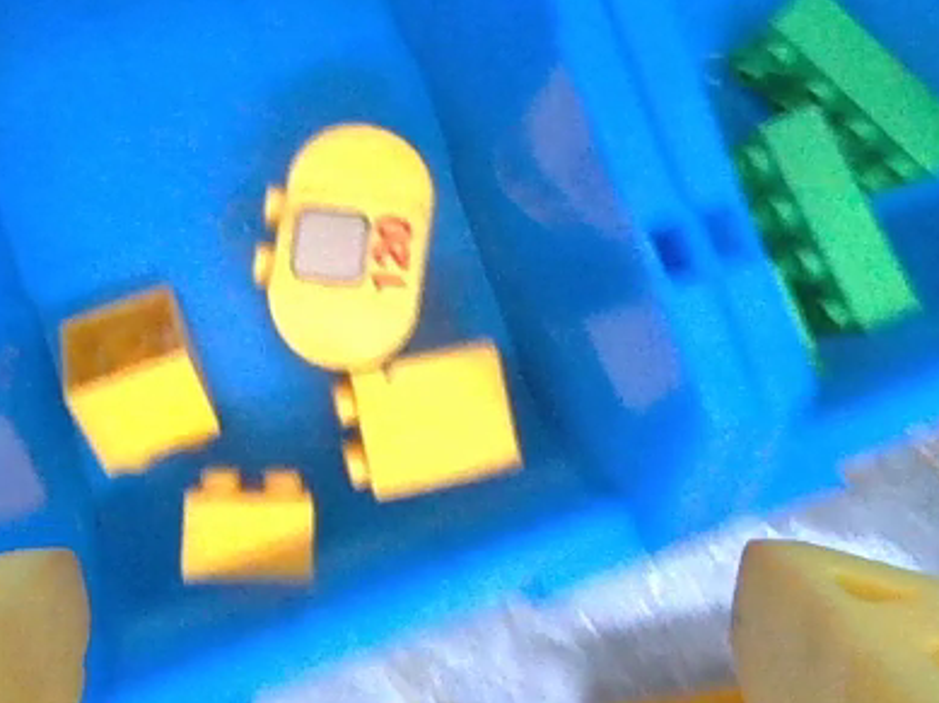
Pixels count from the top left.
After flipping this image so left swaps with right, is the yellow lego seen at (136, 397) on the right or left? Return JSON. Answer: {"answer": "right"}
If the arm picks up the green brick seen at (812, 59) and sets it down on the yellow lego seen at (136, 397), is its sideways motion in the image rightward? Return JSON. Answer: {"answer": "no"}
